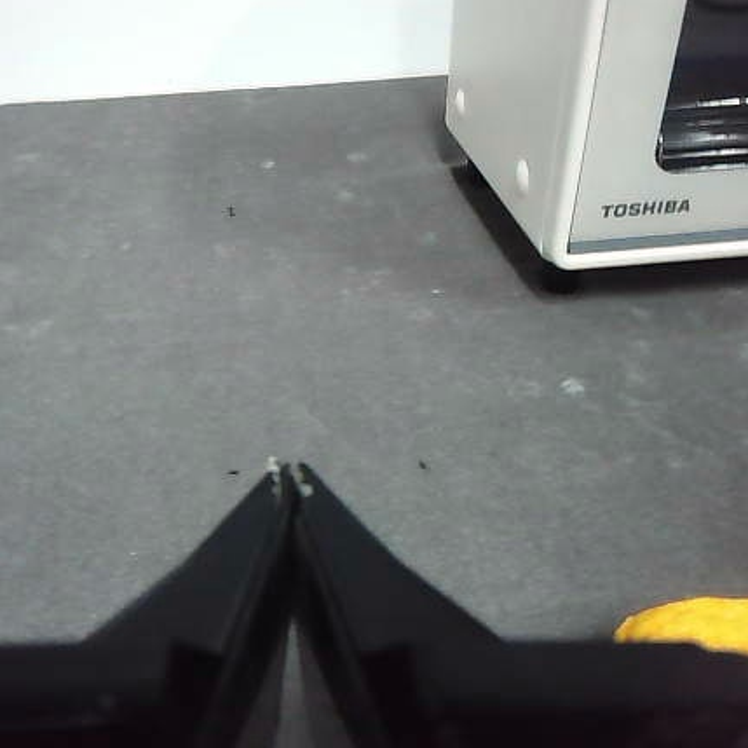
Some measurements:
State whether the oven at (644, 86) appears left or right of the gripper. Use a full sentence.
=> The lateral correction needed for the oven at (644, 86) is to the right.
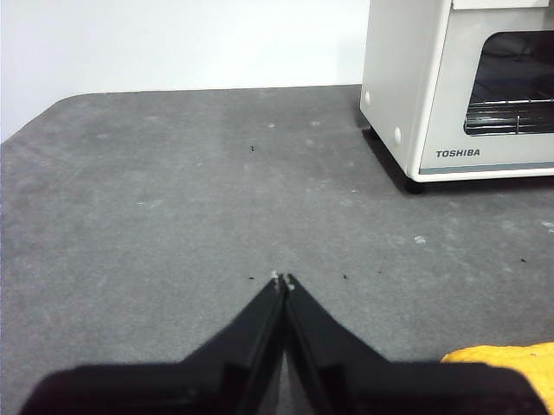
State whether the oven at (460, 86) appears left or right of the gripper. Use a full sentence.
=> The lateral correction needed for the oven at (460, 86) is to the right.
